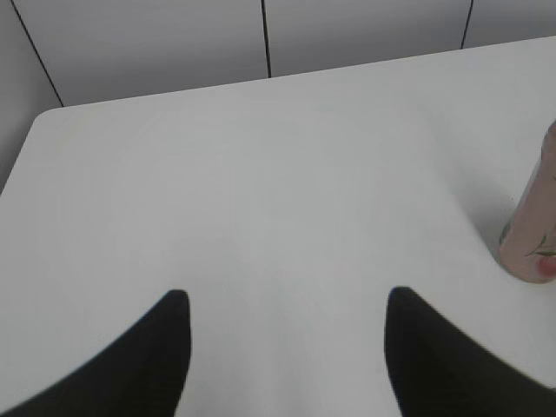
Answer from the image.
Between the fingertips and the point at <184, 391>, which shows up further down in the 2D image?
The point at <184, 391>

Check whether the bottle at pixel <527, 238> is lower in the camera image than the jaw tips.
No

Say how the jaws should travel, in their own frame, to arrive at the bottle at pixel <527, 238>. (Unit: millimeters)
right 225 / down 105 / forward 259

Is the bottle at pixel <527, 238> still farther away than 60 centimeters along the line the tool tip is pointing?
No

